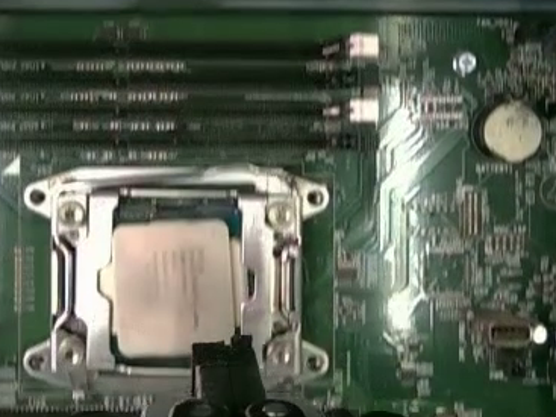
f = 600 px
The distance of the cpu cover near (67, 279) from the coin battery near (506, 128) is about 0.155 m.
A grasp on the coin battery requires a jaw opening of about 0.023 m.
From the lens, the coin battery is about 0.201 m away.
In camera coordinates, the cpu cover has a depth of 0.198 m.
